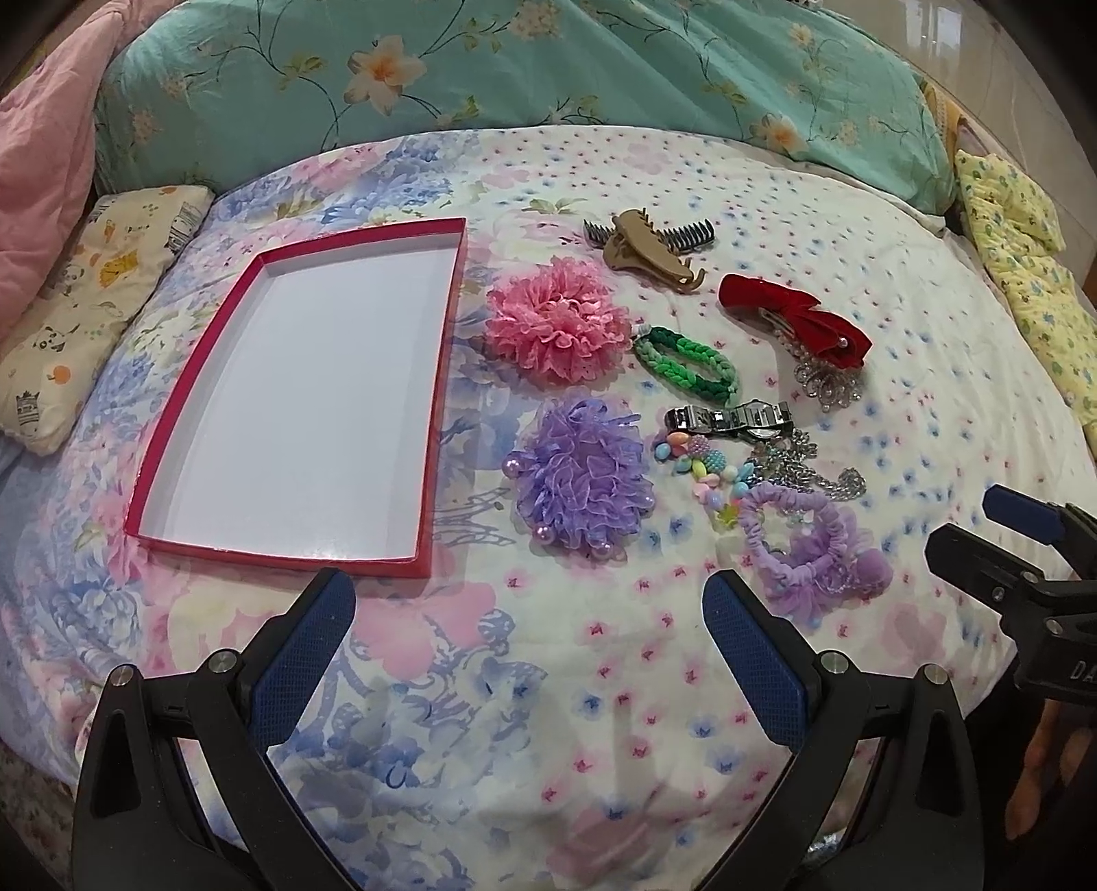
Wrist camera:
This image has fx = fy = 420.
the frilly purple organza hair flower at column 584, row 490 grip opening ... 0.07 meters
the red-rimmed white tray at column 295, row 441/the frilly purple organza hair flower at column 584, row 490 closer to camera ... the frilly purple organza hair flower
